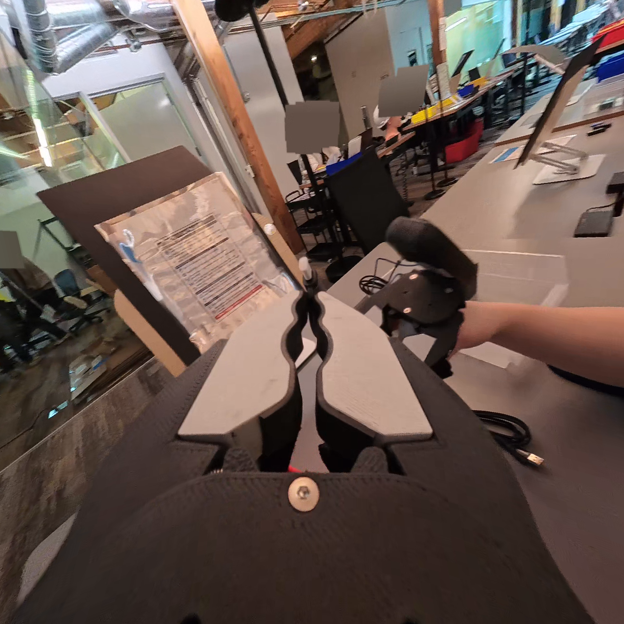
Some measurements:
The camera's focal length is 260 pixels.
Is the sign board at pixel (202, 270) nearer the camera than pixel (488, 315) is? No.
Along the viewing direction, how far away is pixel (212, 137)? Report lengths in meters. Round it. In this image, the depth of pixel (212, 137) is roughly 4.25 m.
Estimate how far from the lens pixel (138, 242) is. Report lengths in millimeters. Pixel (138, 242) sits 446 mm from the camera.
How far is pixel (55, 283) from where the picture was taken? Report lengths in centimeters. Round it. From the viewpoint of this photo, pixel (55, 283) is 442 cm away.
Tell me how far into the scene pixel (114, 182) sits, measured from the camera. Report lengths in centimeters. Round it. From the lens, pixel (114, 182) is about 49 cm away.
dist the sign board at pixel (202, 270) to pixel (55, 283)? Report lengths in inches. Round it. Between the sign board at pixel (202, 270) and pixel (55, 283), the distance is 225 in.
